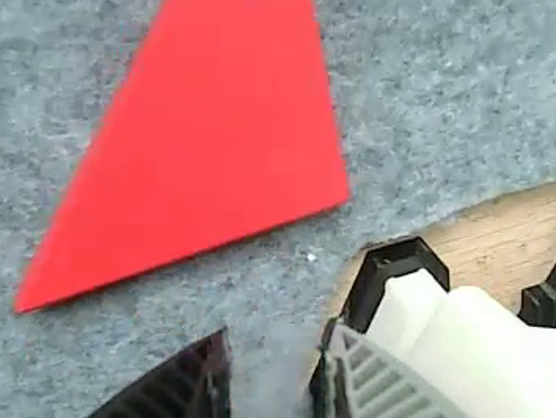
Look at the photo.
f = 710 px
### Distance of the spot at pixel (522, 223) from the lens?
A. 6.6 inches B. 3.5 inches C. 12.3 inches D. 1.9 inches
A

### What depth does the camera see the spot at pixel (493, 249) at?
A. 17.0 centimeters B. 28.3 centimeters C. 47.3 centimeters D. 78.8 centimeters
A

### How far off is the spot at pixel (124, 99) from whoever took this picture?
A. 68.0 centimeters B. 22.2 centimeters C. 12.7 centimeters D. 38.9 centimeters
C

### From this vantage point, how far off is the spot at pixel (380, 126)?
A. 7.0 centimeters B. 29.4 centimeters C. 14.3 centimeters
C

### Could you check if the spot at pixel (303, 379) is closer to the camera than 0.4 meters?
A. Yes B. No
A

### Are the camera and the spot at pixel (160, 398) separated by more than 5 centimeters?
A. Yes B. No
A

